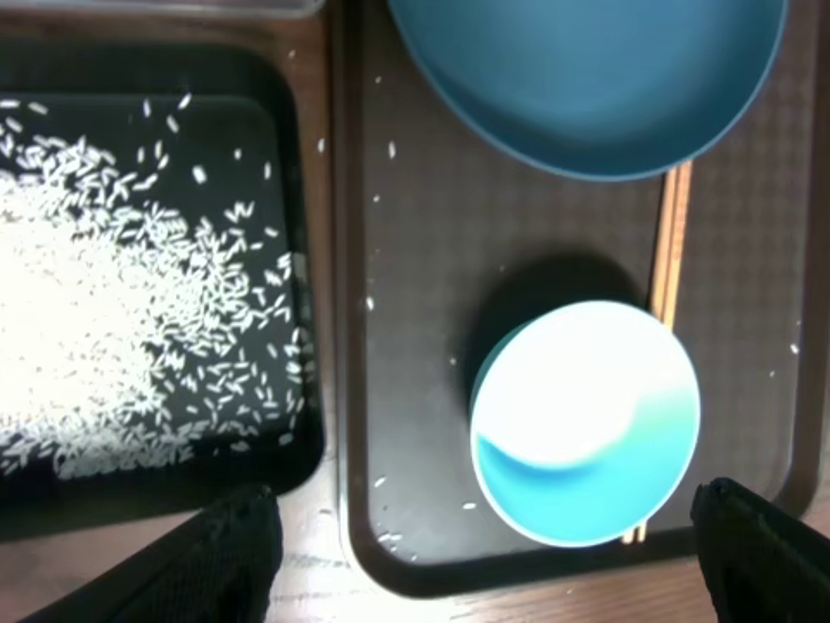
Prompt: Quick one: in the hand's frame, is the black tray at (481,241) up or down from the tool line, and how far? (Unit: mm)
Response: 23 down

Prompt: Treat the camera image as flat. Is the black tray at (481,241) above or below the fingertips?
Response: Above.

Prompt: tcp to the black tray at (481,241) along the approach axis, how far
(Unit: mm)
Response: 207

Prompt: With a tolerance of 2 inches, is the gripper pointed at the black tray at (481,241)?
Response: Yes.

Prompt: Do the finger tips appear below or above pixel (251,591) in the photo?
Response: Above.

